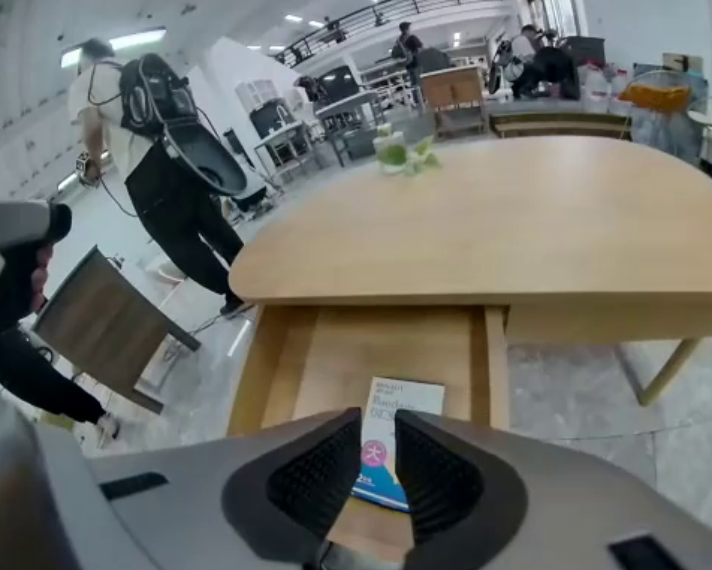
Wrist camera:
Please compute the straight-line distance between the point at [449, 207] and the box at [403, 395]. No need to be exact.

Approx. 25 cm.

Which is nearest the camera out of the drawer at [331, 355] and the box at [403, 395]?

The box.

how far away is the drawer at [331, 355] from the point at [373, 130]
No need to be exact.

Approx. 326 cm.

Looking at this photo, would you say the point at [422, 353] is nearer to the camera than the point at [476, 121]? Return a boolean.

True

